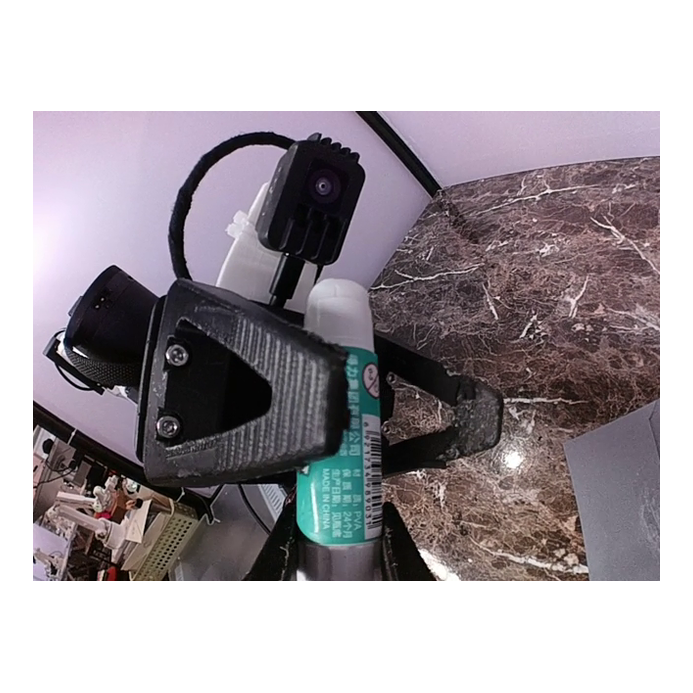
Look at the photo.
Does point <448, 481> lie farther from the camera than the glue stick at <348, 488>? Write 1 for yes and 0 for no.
1
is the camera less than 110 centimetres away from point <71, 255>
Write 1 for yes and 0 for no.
1
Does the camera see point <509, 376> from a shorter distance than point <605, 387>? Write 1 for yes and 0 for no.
0
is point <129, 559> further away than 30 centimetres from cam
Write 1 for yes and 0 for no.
1
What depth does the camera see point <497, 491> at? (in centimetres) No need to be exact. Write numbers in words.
Thirty centimetres.
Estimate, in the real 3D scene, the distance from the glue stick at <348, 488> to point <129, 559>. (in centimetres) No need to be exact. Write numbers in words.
Eighty-seven centimetres.
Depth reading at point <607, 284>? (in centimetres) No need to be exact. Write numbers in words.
Thirty-two centimetres.
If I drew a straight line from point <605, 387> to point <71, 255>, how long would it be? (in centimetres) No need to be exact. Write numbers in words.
Eighty-five centimetres.
